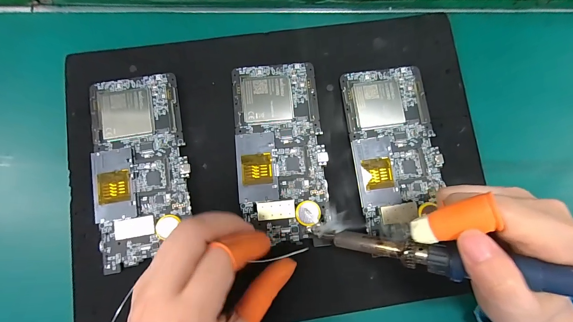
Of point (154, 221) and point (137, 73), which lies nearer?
point (154, 221)

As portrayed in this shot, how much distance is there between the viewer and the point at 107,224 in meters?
0.21

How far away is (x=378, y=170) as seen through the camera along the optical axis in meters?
0.23

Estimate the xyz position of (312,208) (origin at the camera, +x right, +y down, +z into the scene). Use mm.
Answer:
(21, 39, 220)

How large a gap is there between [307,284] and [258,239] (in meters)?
0.07

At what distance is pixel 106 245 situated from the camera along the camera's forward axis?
0.693ft

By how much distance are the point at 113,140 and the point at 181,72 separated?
3.13 inches

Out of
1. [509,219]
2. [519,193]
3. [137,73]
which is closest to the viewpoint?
[509,219]

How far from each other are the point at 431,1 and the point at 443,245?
0.23 metres

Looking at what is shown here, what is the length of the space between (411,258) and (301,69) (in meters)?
0.17

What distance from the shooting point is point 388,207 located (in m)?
0.22

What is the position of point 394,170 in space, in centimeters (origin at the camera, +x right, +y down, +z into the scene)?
(9.0, 0.8, 22.8)

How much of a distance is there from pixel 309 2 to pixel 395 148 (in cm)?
15.6

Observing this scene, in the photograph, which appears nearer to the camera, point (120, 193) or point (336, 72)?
point (120, 193)

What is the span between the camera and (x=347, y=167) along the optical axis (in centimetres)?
22.9

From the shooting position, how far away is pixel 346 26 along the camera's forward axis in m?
0.25

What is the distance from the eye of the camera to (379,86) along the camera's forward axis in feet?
0.78

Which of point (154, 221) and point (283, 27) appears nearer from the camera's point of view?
point (154, 221)

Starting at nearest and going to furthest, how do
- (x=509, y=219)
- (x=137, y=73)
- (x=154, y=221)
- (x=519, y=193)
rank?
(x=509, y=219)
(x=519, y=193)
(x=154, y=221)
(x=137, y=73)

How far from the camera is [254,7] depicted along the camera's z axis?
25.3cm

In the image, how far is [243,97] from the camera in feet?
0.76

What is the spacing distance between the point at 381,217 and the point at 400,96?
107mm

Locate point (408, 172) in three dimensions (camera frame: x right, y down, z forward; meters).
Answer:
(0.103, 0.010, 0.229)
